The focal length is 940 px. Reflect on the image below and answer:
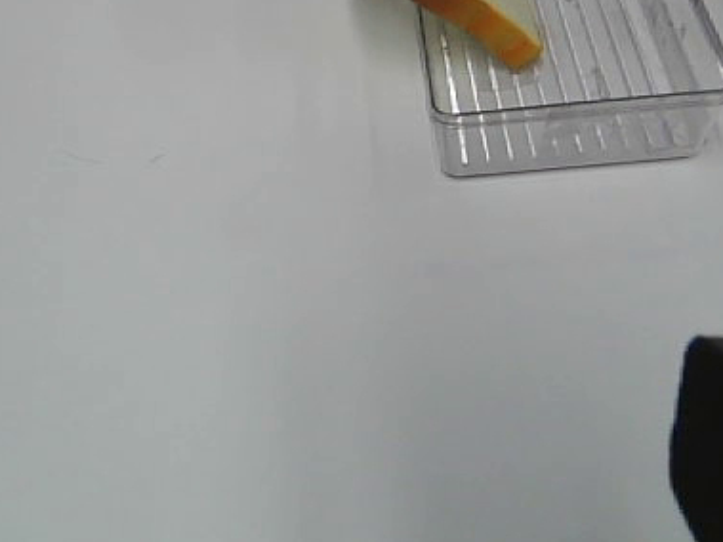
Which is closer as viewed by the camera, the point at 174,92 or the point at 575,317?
the point at 575,317

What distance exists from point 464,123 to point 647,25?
0.149 m

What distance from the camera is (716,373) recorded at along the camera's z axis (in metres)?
0.114

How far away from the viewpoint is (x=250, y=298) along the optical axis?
0.416m

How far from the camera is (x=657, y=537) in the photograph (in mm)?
352

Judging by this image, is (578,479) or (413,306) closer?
(578,479)

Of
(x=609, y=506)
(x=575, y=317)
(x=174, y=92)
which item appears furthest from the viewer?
(x=174, y=92)

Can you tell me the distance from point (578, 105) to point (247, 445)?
199 millimetres

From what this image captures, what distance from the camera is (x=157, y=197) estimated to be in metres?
0.450

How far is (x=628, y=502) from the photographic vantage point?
1.180ft

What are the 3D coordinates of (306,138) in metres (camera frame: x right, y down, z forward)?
(-0.028, -0.066, 0.467)

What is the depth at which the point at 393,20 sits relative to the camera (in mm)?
511

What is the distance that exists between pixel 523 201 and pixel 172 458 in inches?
7.58

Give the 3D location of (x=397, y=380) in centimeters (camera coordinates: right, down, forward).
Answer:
(1.4, 4.4, 39.1)

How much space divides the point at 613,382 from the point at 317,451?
120mm

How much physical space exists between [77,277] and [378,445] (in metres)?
0.158

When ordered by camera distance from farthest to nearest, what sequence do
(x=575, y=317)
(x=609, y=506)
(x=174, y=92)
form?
(x=174, y=92) > (x=575, y=317) > (x=609, y=506)

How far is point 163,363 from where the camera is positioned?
400 millimetres

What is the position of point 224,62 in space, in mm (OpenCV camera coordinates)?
(-75, -113, 500)

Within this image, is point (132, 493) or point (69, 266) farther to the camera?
point (69, 266)

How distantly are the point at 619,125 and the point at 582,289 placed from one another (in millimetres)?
77

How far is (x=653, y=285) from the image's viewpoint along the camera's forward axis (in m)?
0.410

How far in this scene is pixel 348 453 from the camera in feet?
1.229
